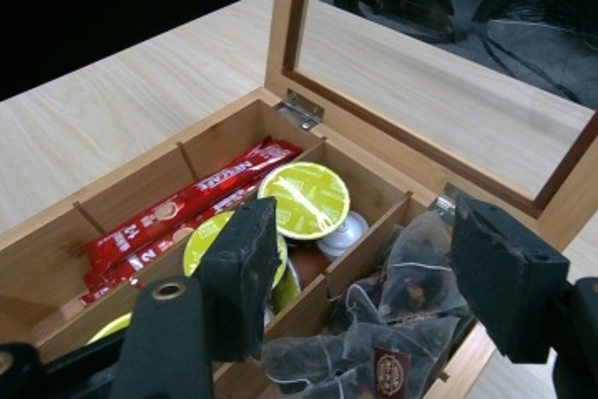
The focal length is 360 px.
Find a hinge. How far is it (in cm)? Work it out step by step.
Position in the image: (298, 110)
Edges: (292, 122), (306, 100)
Apparent span = sqrt((306 - 292)^2 + (122 - 100)^2) = 26 px
Actual span: about 1.9 cm
Depth = focal length * actual span / apparent span = 360 * 1.9 / 26 = 26.3 cm
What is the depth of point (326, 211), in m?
0.21
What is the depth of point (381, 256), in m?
0.22
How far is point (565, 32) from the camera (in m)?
1.61
